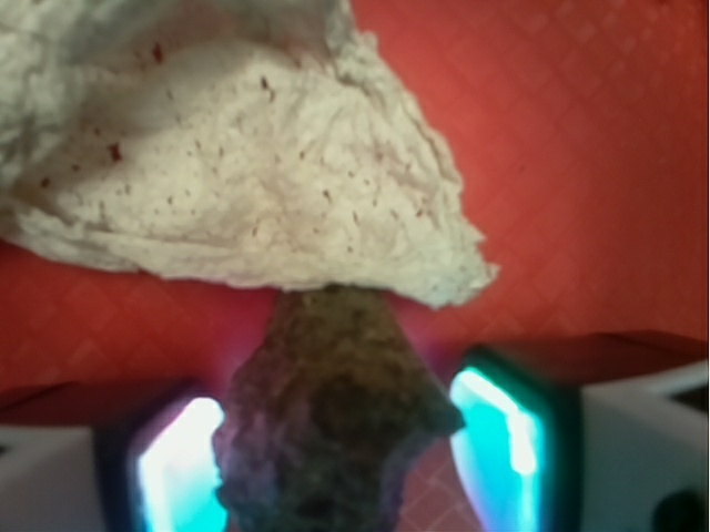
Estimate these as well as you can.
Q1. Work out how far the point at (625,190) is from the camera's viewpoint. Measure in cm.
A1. 9.7 cm

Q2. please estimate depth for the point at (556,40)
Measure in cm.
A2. 9.3 cm

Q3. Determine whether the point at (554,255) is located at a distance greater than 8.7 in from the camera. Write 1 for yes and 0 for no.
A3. 0

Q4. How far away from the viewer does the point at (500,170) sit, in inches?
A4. 3.7 in

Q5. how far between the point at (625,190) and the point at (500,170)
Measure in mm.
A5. 38 mm

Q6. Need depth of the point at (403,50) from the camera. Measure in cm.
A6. 9.0 cm

